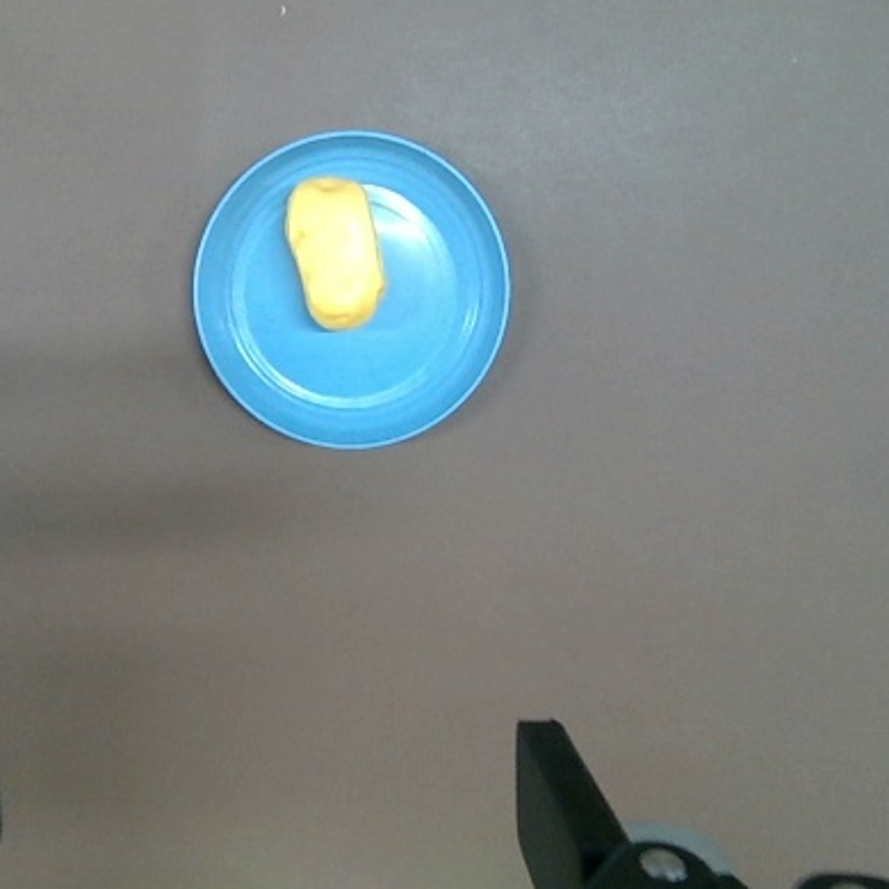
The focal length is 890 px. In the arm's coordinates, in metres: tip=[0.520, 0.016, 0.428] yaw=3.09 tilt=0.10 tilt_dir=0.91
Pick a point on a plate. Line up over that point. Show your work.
Plate: pixel (372, 384)
Going straight down, the gripper lands at: (329, 378)
Gap right in the picture ≈ 0.028 m
Gap up in the picture ≈ -0.005 m
Picture right, in the arm's axes = (cos(yaw), sin(yaw)) = (cos(3.09), sin(3.09)) = (-0.999, 0.052)
Picture up, in the arm's axes = (-sin(yaw), cos(yaw)) = (-0.052, -0.999)
Move = gap right × picture right + gap up × picture up = 0.028 × (-0.999, 0.052) + (-0.005) × (-0.052, -0.999) = (-0.028, 0.006) m
New position = tip + move = (0.520, 0.016) + (-0.028, 0.006) = (0.492, 0.022) m
Length of the move = √((-0.028)² + 0.006²) = 0.029 m
Already lined up (within 0.02 m)? 0.029 ≥ 0.02, so no
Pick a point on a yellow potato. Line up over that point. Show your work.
Yellow potato: pixel (327, 219)
Going straight down, the gripper lands at: (329, 378)
Gap right in the picture ≈ 0.001 m
Gap up in the picture ≈ 0.100 m
Picture right, in the arm's axes = (cos(yaw), sin(yaw)) = (cos(3.09), sin(3.09)) = (-0.999, 0.052)
Picture up, in the arm's axes = (-sin(yaw), cos(yaw)) = (-0.052, -0.999)
Move = gap right × picture right + gap up × picture up = 0.001 × (-0.999, 0.052) + 0.100 × (-0.052, -0.999) = (-0.006, -0.100) m
New position = tip + move = (0.520, 0.016) + (-0.006, -0.100) = (0.514, -0.084) m
Length of the move = √((-0.006)² + (-0.100)²) = 0.100 m
Already lined up (within 0.02 m)? 0.100 ≥ 0.02, so no
